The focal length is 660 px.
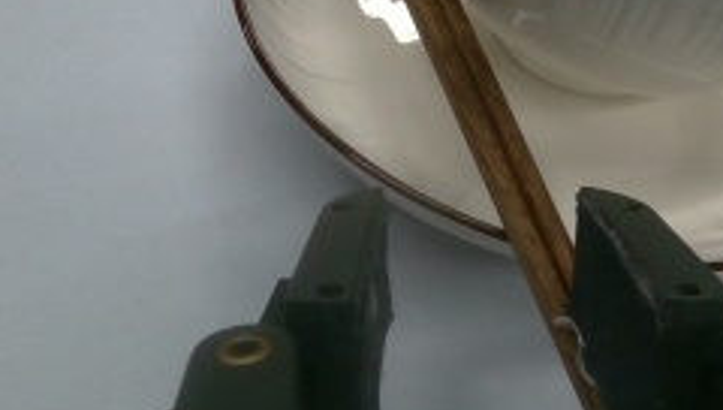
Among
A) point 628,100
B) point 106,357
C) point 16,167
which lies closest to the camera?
point 106,357

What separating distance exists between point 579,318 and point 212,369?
0.051 metres

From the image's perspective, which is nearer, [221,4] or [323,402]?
[323,402]

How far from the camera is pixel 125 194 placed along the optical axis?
0.523 feet

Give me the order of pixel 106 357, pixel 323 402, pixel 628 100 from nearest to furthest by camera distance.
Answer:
pixel 323 402, pixel 106 357, pixel 628 100

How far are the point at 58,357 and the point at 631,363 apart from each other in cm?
11.0

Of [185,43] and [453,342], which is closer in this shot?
[453,342]

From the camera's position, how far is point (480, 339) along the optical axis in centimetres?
14.5

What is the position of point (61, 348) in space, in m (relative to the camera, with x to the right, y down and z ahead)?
(-0.060, 0.029, 0.137)

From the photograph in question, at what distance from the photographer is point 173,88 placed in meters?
0.180

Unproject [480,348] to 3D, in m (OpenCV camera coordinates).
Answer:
(0.027, 0.032, 0.144)

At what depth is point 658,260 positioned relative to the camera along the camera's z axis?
0.246 feet

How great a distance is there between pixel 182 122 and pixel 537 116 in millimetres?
95

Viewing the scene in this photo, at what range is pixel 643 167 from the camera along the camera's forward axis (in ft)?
0.564

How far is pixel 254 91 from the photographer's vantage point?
0.600 ft

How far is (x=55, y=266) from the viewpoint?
14.7 centimetres

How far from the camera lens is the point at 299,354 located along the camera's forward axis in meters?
0.074

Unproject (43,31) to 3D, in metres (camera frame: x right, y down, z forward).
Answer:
(-0.087, -0.048, 0.188)

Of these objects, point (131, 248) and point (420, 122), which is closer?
point (131, 248)

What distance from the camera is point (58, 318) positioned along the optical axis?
0.460ft

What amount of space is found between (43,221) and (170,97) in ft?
0.150

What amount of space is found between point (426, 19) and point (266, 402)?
3.91 inches

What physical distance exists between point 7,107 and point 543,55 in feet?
0.439
